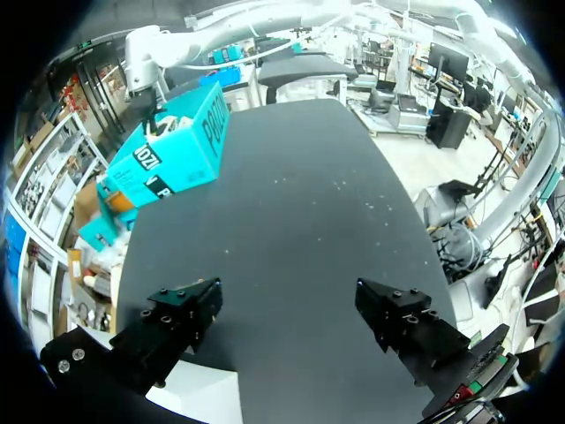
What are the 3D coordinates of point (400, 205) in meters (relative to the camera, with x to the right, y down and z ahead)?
(0.221, -0.023, 0.321)

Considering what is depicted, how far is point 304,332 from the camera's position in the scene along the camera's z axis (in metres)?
0.227

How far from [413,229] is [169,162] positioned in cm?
51.8

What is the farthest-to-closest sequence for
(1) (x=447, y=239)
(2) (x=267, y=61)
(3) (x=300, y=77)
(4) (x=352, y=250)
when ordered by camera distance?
(2) (x=267, y=61) > (3) (x=300, y=77) > (1) (x=447, y=239) > (4) (x=352, y=250)

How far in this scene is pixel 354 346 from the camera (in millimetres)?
204

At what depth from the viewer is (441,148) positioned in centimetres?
150.6

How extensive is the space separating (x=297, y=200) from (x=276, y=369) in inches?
11.62

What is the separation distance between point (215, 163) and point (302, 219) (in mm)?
257

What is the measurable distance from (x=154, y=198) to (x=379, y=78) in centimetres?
344.3

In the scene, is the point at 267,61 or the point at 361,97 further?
the point at 361,97

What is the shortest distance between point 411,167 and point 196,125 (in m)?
1.701

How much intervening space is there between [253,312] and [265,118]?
570 mm

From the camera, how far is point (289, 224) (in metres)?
0.328

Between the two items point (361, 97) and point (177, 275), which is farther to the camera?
point (361, 97)

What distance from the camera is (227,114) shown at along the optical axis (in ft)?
1.924

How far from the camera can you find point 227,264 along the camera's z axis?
29.9 cm

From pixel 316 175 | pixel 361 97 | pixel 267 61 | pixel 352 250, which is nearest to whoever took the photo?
pixel 352 250

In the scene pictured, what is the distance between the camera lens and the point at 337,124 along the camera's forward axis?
19.67 inches

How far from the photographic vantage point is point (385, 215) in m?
0.313

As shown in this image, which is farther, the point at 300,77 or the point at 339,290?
the point at 300,77

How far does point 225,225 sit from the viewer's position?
343mm

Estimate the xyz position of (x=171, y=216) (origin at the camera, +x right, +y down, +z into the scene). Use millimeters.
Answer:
(-272, -1, 376)

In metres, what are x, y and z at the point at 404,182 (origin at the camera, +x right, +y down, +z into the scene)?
(0.951, -0.284, 1.293)
